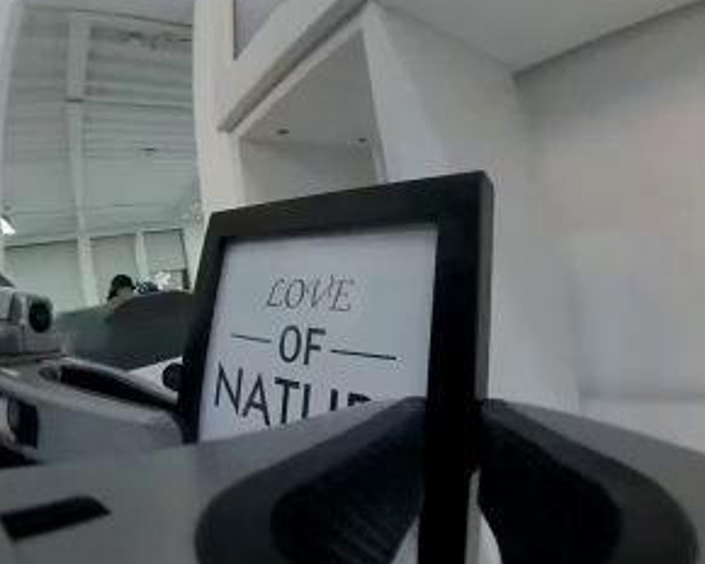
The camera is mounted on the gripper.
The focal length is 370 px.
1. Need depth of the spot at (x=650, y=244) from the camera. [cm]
31.1 centimetres
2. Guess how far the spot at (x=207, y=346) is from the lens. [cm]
17.5 centimetres
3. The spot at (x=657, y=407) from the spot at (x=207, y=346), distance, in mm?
455 millimetres
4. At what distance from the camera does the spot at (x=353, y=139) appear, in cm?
52.3 centimetres
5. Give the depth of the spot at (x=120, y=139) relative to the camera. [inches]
136.2 inches
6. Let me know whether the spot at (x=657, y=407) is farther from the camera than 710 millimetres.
No
